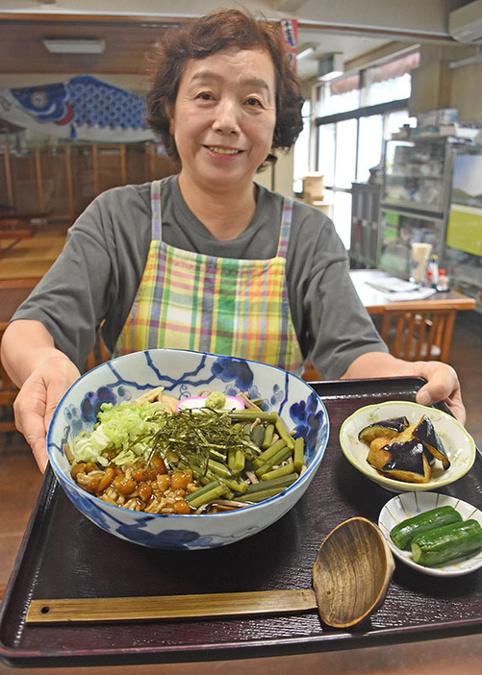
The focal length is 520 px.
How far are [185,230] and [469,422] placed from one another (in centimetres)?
256

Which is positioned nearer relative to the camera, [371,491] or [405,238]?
[371,491]

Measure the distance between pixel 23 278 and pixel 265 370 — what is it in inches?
101

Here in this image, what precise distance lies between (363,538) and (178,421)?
356mm

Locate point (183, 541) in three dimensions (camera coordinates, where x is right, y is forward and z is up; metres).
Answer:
(-0.07, 0.65, -0.25)

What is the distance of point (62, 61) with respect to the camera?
3.40 m

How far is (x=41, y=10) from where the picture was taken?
3.51 m

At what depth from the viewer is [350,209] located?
8438mm

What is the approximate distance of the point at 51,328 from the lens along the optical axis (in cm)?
125

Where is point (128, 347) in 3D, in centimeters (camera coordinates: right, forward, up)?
(-32, 149, -3)

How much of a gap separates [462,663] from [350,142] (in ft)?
31.2

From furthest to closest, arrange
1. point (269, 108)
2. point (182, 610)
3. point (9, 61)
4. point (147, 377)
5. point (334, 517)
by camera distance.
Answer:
point (9, 61) → point (269, 108) → point (147, 377) → point (334, 517) → point (182, 610)

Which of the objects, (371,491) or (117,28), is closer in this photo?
(371,491)

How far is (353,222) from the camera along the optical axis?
318 inches

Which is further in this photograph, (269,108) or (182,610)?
(269,108)

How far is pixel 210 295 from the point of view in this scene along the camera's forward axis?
147 centimetres

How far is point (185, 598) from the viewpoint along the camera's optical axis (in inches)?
25.5

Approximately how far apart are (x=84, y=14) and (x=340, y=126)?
22.7 ft

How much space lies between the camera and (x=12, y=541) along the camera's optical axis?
6.97 ft

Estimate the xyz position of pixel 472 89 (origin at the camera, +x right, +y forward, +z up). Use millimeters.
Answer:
(2500, 5586, 2671)

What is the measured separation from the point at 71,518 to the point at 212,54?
1.13 metres

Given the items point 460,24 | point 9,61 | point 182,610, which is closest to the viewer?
point 182,610

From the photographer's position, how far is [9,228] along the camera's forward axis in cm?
349
